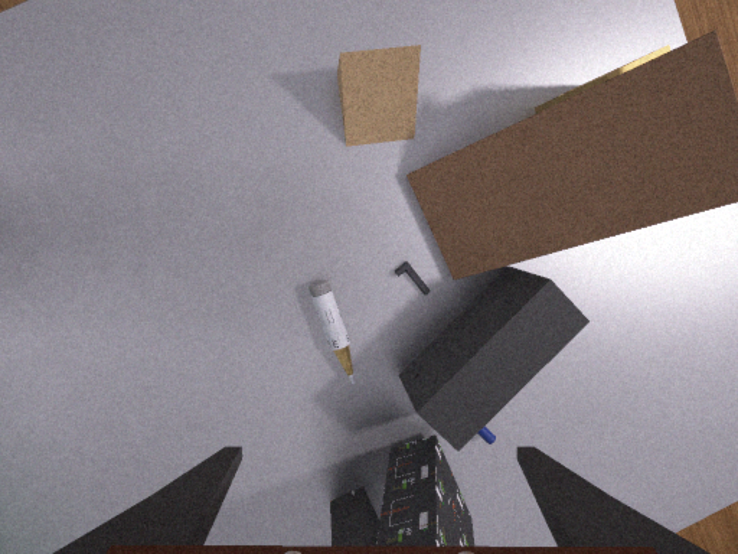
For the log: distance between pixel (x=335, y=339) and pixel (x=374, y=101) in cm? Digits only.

20.4

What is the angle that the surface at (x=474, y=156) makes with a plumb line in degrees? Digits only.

49

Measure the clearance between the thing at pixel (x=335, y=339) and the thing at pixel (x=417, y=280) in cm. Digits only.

5.9

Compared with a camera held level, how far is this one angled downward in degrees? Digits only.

80

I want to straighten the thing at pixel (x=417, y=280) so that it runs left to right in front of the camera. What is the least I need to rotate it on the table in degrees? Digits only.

51

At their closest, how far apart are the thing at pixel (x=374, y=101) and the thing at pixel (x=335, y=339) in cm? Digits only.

11.8

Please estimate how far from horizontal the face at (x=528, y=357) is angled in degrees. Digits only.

0

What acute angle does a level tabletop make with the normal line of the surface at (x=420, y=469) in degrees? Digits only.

0

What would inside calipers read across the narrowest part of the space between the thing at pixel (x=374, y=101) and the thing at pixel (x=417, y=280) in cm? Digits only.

10.7

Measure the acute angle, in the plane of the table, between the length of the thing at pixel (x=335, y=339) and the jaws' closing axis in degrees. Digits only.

72

